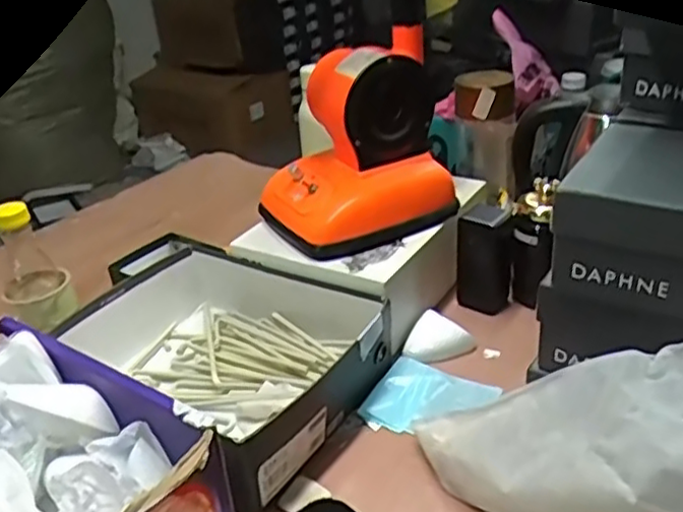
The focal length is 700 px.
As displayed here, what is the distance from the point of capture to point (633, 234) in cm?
52.7

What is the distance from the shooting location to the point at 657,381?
50.6 centimetres

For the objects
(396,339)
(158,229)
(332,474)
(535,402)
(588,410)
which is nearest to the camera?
(588,410)

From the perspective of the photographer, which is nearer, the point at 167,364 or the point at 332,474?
the point at 332,474

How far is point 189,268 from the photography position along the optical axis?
2.982 ft

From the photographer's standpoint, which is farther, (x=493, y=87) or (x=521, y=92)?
(x=521, y=92)

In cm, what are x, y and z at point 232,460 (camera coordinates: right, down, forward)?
(-9.3, 17.4, 59.6)

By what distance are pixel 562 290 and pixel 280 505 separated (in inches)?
12.66

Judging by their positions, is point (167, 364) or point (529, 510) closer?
point (529, 510)

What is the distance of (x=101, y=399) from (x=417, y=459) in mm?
299

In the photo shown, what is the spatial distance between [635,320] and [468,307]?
33.2 centimetres

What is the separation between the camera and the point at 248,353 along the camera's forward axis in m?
0.82

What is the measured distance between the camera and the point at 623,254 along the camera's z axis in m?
0.54

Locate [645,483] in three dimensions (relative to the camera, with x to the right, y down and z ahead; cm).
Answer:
(19.9, 14.9, 46.1)

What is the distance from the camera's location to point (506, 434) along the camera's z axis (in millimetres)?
594

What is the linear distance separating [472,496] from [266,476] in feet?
0.60

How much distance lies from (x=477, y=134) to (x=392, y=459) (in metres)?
0.49

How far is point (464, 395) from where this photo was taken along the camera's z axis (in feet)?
2.50

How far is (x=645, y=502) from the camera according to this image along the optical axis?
461 millimetres

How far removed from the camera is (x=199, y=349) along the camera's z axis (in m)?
0.83

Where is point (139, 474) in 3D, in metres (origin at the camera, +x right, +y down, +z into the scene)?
(-0.167, 0.182, 0.583)

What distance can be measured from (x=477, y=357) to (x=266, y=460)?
0.988ft

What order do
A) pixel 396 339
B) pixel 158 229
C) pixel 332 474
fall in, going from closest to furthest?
pixel 332 474, pixel 396 339, pixel 158 229
